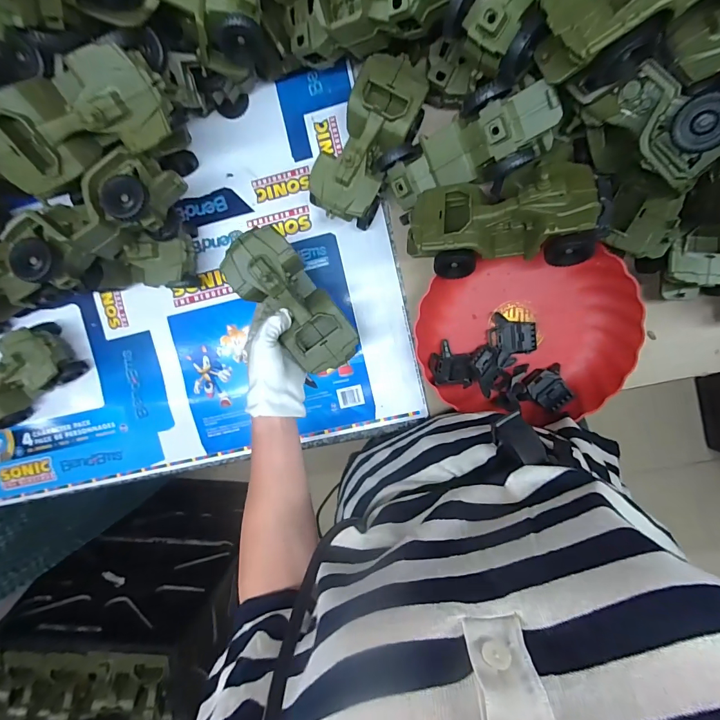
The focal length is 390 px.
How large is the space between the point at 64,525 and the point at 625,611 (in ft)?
2.799

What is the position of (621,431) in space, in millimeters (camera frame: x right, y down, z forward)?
(950, 259, 1401)

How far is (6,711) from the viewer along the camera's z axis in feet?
2.276

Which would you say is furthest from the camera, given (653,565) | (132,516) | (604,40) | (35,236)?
(132,516)

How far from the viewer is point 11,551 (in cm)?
60.6

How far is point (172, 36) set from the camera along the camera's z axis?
420 mm

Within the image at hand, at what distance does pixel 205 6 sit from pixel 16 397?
52.7 cm

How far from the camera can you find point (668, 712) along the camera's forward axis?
14.9 cm

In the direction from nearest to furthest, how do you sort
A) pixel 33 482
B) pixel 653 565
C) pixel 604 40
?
pixel 653 565
pixel 604 40
pixel 33 482

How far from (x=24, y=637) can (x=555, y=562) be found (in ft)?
2.950

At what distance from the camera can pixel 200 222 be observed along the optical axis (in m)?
0.515

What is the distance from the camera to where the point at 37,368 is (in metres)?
0.494

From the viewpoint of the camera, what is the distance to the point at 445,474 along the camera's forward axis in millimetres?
367

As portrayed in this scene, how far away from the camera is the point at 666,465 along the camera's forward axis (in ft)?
4.242

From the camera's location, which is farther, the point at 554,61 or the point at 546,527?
the point at 554,61

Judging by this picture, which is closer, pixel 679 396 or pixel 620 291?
pixel 620 291

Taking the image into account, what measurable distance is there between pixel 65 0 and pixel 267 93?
9.22 inches

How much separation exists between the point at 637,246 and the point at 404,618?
408mm

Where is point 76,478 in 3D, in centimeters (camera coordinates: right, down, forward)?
(-42.4, 17.7, 57.6)

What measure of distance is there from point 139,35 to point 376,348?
40.3 centimetres

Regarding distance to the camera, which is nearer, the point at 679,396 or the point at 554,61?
the point at 554,61

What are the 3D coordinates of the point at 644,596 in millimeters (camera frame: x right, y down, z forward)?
(133, 110, 180)

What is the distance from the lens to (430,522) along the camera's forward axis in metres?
0.292
